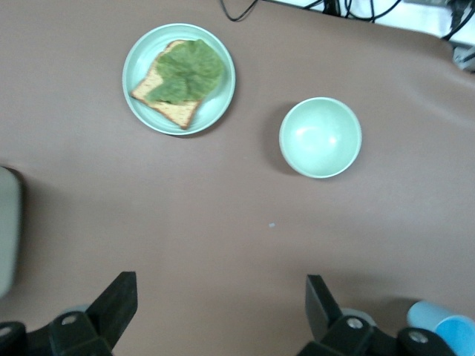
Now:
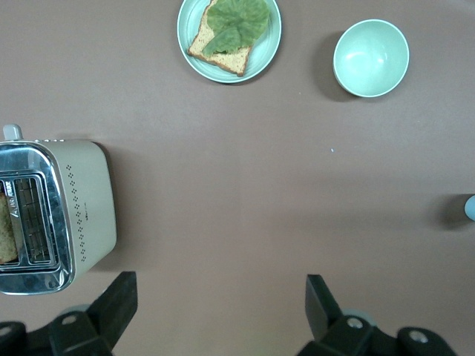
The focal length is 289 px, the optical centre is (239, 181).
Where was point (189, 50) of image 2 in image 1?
[133, 92]
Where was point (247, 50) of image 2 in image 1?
[194, 103]
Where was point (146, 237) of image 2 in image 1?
[48, 285]
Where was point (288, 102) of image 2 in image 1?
[231, 165]
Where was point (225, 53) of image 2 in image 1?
[169, 102]
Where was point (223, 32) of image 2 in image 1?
[170, 81]
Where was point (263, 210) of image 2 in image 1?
[186, 277]
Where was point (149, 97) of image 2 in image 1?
[83, 133]
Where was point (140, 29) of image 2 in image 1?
[88, 61]
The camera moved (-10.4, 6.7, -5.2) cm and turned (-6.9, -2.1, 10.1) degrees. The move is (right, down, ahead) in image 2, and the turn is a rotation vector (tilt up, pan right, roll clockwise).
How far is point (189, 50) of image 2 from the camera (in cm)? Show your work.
Same point in image 1: (133, 92)
Lens distortion: small
Corrected for the turn = (133, 92) rotated by (6.9, 2.1, -10.1) degrees = (123, 74)
Shift in x = 123 − 189 = -66 px
Pixels from centre = 123 − 239 = -116 px
Depth = (focal length × move right − pixels from centre × move ahead) ÷ shift = (289 × (-10.4) − (-116) × (-5.2)) ÷ (-66) = (-3005.6 − 603.2) ÷ (-66) = -3608.8 ÷ (-66) = 54.7 cm
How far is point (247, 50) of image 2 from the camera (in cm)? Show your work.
Same point in image 1: (194, 103)
Lens distortion: small
Corrected for the turn = (194, 103) rotated by (6.9, 2.1, -10.1) degrees = (187, 74)
Shift in x = 187 − 247 = -60 px
Pixels from centre = 187 − 239 = -52 px
Depth = (focal length × move right − pixels from centre × move ahead) ÷ shift = (289 × (-10.4) − (-52) × (-5.2)) ÷ (-60) = (-3005.6 − 270.4) ÷ (-60) = -3276 ÷ (-60) = 54.6 cm
